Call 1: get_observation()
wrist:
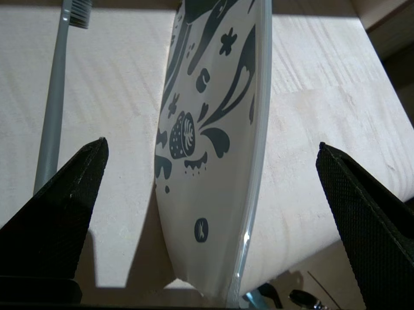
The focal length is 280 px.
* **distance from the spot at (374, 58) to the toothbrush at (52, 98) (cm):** 32.8
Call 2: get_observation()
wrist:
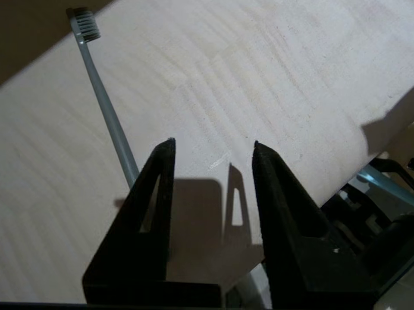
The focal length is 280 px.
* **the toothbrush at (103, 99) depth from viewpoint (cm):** 18.6
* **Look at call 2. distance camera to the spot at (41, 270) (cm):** 16.9
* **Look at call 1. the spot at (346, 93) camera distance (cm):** 27.8
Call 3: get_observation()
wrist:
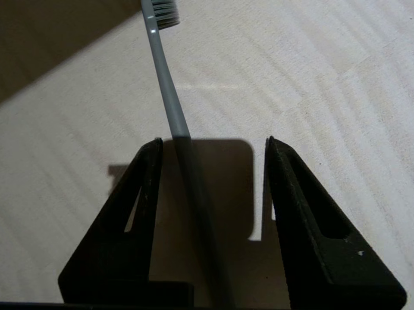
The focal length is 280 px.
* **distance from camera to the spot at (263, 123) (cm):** 13.1
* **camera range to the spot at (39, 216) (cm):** 12.8
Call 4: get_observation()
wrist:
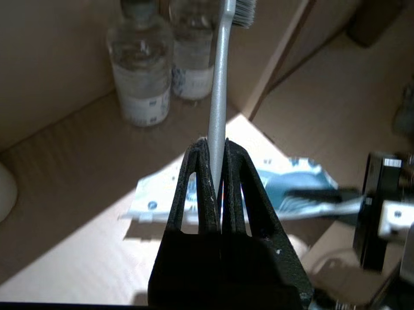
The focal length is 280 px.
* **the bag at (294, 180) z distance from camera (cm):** 30.6
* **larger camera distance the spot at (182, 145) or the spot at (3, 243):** spot at (182, 145)
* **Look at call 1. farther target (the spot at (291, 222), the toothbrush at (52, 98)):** spot at (291, 222)
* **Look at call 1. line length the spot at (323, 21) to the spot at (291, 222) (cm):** 21.9
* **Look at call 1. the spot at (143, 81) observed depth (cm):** 17.9
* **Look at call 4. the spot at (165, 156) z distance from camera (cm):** 39.1
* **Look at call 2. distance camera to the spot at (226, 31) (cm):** 19.9
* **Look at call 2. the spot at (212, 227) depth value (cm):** 18.1
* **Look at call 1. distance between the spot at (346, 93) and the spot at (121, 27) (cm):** 21.4
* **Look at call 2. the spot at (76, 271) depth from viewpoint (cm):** 17.1
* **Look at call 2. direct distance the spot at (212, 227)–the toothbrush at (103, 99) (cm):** 11.2
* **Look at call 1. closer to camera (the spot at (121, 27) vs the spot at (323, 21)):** spot at (121, 27)
